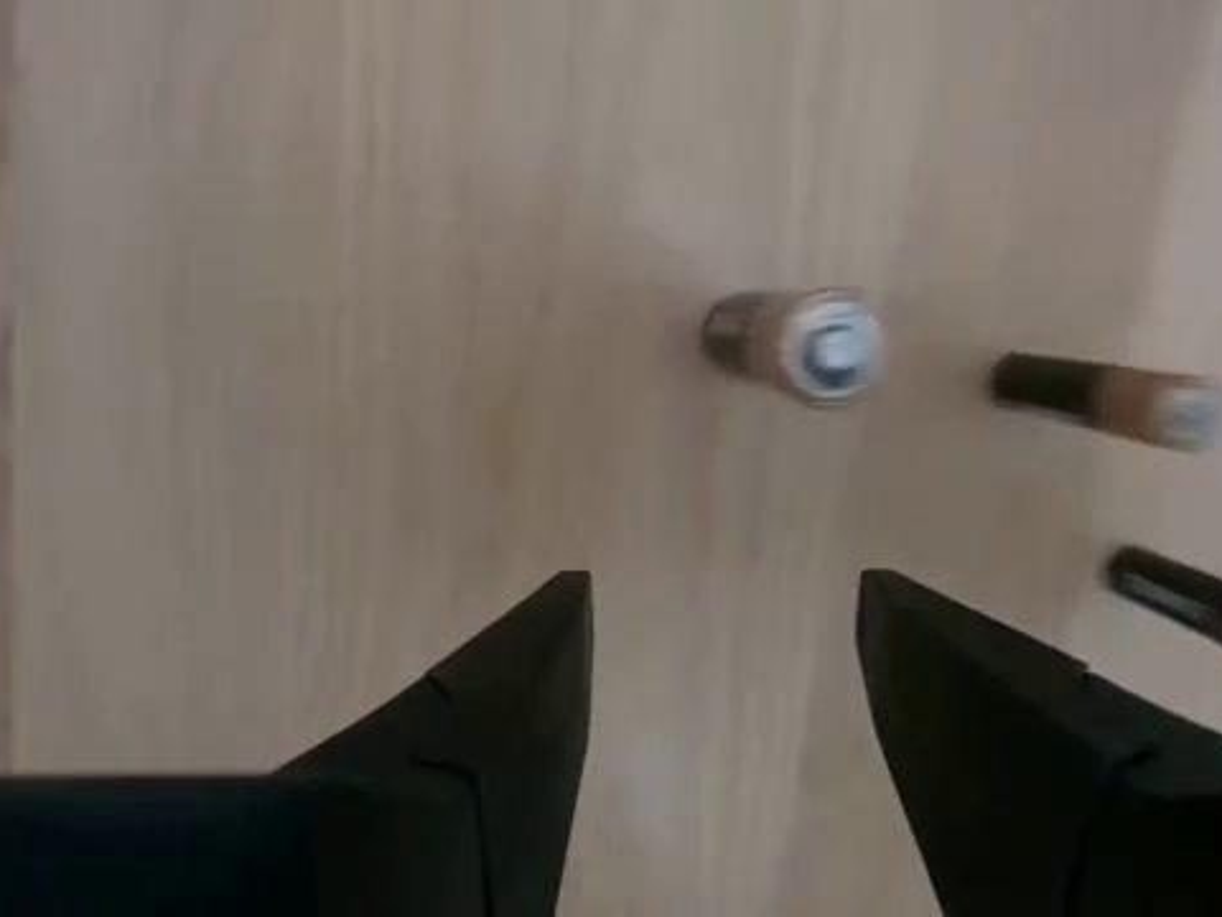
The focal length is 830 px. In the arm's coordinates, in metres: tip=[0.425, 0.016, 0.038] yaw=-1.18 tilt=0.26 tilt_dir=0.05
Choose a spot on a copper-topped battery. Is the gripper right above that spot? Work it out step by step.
Copper-topped battery: at (1162, 408)
Going straight down, the gripper lands at: (691, 545)
Gap right in the image ≈ 0.056 m
Gap up in the image ≈ 0.026 m
Image right, in the arm's axes = (cos(yaw), sin(yaw)) = (cos(-1.18), sin(-1.18)) = (0.381, -0.925)
Image up, in the arm's axes = (-sin(yaw), cos(yaw)) = (0.925, 0.381)
Move = gap right × image right + gap up × image up = 0.056 × (0.381, -0.925) + 0.026 × (0.925, 0.381) = (0.045, -0.042) m
Goal = tip + move = (0.425, 0.016) + (0.045, -0.042) = (0.470, -0.026) m
Distance to move = √(0.045² + (-0.042)²) = 0.062 m
Lined up (within 0.02 m)? 0.062 ≥ 0.02, so no
